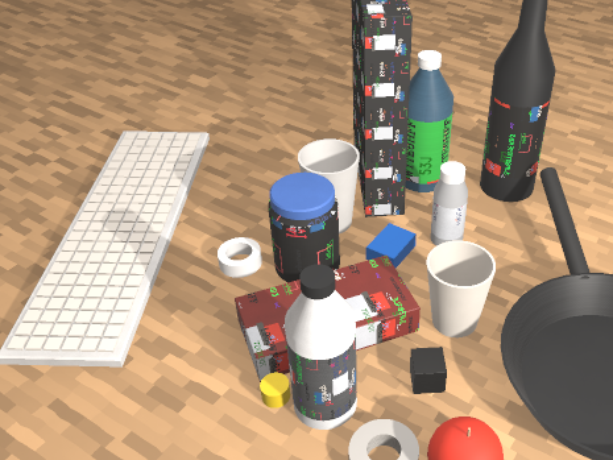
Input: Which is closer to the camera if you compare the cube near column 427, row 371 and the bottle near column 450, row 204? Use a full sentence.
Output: Looking at the cube near column 427, row 371 and the bottle near column 450, row 204, the camera sits closer to the cube.
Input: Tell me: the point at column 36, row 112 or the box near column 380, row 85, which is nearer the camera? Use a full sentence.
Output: Comparing how far the point at column 36, row 112 and the box near column 380, row 85 are from the camera, the nearer is the box near column 380, row 85.
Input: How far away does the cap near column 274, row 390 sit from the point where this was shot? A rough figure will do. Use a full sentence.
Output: The cap near column 274, row 390 has a depth from the camera of 709 millimeters.
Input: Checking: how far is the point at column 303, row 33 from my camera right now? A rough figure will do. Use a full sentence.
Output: The image puts the point at column 303, row 33 at a depth of 1368 millimeters.
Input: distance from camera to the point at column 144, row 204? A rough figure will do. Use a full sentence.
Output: Measured from the camera, the point at column 144, row 204 is 958 millimeters away.
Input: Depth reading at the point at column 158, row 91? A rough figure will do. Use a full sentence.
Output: In camera coordinates, the point at column 158, row 91 has a depth of 1217 millimeters.
